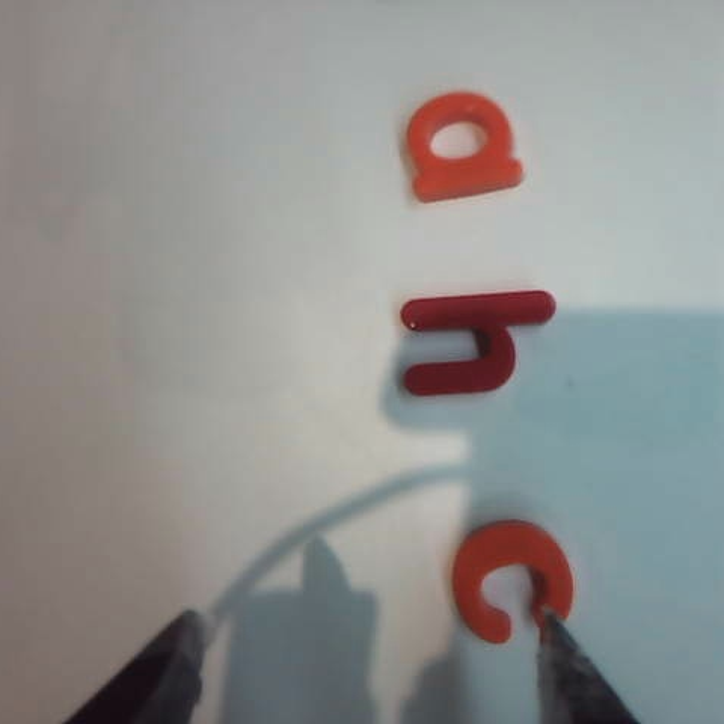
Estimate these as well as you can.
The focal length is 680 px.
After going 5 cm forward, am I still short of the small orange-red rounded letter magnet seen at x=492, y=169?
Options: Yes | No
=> Yes
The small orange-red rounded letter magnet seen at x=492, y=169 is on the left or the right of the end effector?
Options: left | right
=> right
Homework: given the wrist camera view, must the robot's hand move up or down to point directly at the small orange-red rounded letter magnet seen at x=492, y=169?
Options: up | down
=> up
